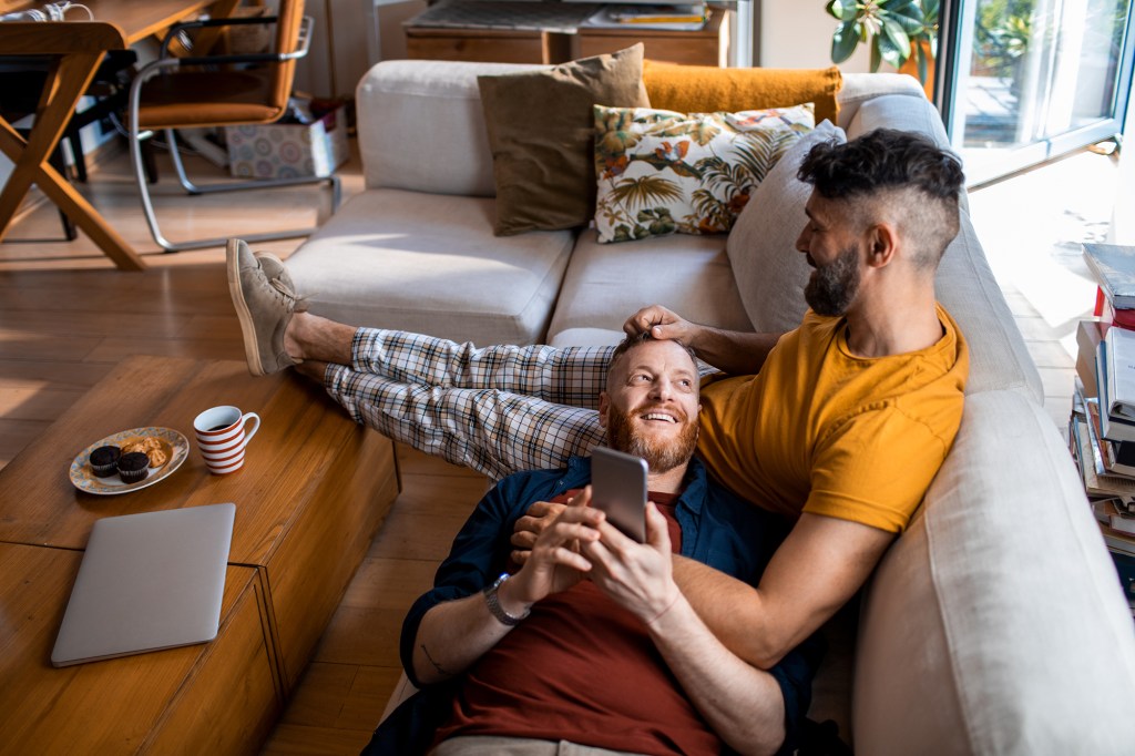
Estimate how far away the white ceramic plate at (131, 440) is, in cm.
194.7
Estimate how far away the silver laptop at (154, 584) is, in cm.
167.7
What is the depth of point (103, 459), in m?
1.912
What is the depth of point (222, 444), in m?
1.944
